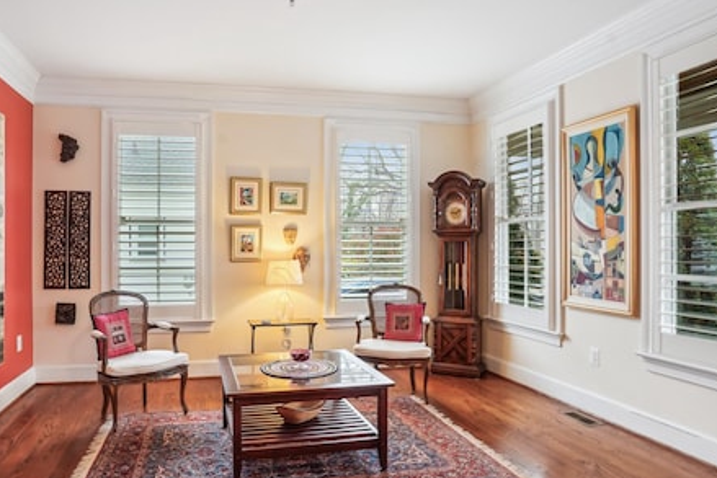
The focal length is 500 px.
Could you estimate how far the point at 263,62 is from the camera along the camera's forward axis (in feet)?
13.3

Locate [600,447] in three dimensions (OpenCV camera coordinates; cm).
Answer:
(147, 130, 326)

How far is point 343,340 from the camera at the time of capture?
495 centimetres

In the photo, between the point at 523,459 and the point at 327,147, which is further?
the point at 327,147

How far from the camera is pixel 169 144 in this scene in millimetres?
4486

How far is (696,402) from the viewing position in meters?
3.19

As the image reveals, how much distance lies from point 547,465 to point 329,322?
244cm

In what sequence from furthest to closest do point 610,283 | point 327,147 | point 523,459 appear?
point 327,147, point 610,283, point 523,459

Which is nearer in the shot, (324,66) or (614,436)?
(614,436)

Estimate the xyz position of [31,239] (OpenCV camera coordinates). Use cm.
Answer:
(-291, 0, 410)

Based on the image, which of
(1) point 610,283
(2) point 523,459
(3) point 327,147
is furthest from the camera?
(3) point 327,147

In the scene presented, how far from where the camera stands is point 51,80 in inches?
165

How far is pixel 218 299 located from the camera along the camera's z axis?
15.0ft

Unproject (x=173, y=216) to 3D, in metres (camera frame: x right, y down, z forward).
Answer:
(-1.73, -0.21, 4.47)

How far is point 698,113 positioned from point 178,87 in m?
3.92

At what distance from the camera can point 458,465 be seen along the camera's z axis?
113 inches

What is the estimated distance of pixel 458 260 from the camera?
199 inches

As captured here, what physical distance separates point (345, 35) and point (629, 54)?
1.94 metres

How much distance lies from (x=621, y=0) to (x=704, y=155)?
3.57 feet

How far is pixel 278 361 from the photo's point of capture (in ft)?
10.6

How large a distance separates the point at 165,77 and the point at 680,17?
3794 millimetres

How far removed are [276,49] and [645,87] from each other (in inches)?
100
